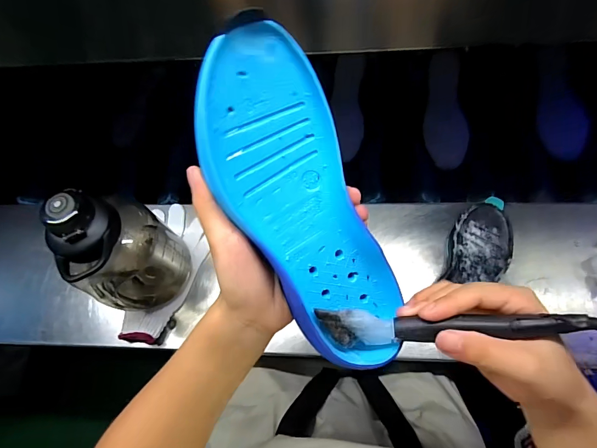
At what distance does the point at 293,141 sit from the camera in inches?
9.64

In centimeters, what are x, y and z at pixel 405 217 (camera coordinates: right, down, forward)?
(17.4, -1.0, 58.9)

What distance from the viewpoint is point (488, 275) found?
51.8 cm

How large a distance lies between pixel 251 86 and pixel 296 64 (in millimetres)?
32

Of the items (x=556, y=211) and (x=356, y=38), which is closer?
(x=556, y=211)

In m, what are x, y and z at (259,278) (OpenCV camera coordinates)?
(-0.026, 0.036, 0.240)

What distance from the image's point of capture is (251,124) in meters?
0.232

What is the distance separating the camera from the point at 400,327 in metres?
0.237

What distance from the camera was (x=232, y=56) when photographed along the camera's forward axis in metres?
0.212

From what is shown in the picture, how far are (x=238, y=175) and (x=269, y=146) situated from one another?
0.029 metres

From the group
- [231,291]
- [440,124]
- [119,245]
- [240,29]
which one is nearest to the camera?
[240,29]

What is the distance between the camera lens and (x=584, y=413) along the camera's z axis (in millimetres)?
227

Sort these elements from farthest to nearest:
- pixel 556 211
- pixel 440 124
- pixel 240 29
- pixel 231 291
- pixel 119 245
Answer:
pixel 440 124 → pixel 556 211 → pixel 119 245 → pixel 231 291 → pixel 240 29

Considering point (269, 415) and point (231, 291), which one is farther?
point (269, 415)

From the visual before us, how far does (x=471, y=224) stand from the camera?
54.9 centimetres

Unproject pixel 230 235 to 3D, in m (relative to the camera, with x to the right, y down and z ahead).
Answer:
(-0.043, 0.007, 0.232)

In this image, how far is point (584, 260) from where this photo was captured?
21.40 inches

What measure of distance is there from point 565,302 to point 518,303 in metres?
0.373

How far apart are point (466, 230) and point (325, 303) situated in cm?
37.7

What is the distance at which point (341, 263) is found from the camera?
258 millimetres

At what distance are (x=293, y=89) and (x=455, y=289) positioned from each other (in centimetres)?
16.9

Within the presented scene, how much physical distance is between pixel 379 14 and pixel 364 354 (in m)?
0.629

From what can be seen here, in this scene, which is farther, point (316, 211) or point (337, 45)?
point (337, 45)
